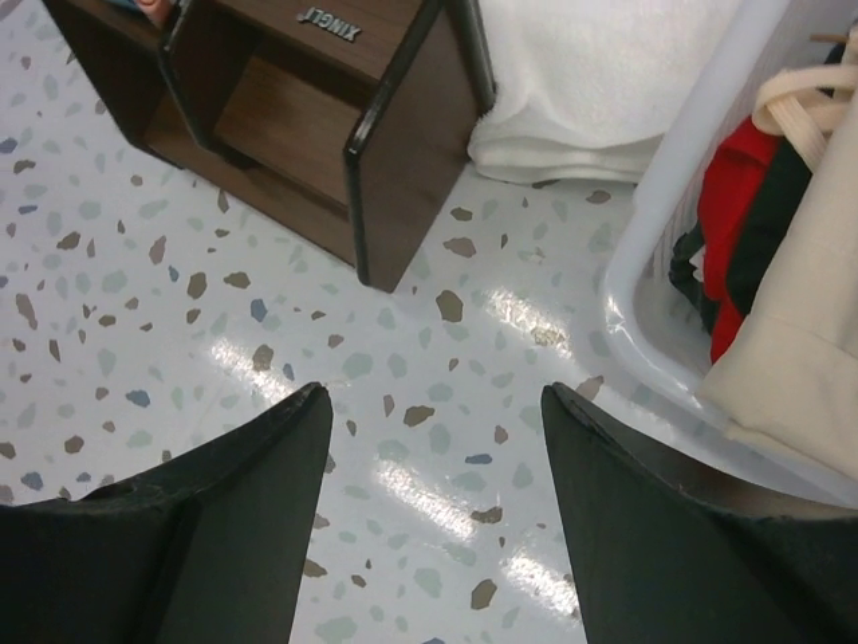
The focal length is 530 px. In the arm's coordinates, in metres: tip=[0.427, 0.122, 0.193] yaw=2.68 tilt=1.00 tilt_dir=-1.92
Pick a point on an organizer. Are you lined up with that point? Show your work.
Organizer: pixel (331, 114)
Where the gripper would land if it went straight down: (485, 393)
Gap right in the picture ≈ -0.067 m
Gap up in the picture ≈ 0.134 m
Picture right, in the arm's axes = (cos(yaw), sin(yaw)) = (cos(2.68), sin(2.68)) = (-0.895, 0.445)
Picture up, in the arm's axes = (-sin(yaw), cos(yaw)) = (-0.445, -0.895)
Move = gap right × picture right + gap up × picture up = -0.067 × (-0.895, 0.445) + 0.134 × (-0.445, -0.895) = (0.000, -0.150) m
New position = tip + move = (0.427, 0.122) + (0.000, -0.150) = (0.427, -0.028) m
Distance to move = √(0.000² + (-0.150)²) = 0.150 m
Lined up (within 0.02 m)? 0.150 ≥ 0.02, so no
